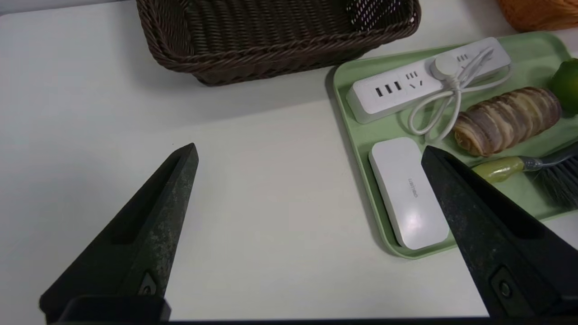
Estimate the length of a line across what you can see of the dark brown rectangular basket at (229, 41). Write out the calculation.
Physical size ≈ 24.7 cm
Edges: (147, 42), (388, 42)
Size in pixels = 388 − 147 = 241 px
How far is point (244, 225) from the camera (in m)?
0.34
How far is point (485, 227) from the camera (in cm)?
8.3
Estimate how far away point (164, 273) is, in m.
0.09
